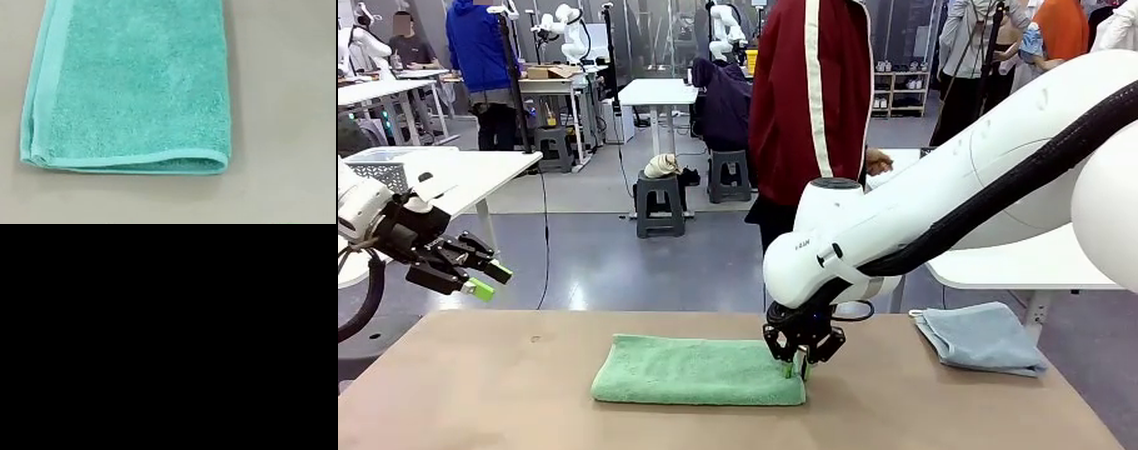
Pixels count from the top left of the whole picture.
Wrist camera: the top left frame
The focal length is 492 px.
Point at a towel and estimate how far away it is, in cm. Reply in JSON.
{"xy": [132, 48], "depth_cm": 44.5}
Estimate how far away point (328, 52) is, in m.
0.462
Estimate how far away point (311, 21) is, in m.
0.484
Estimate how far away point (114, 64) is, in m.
0.431
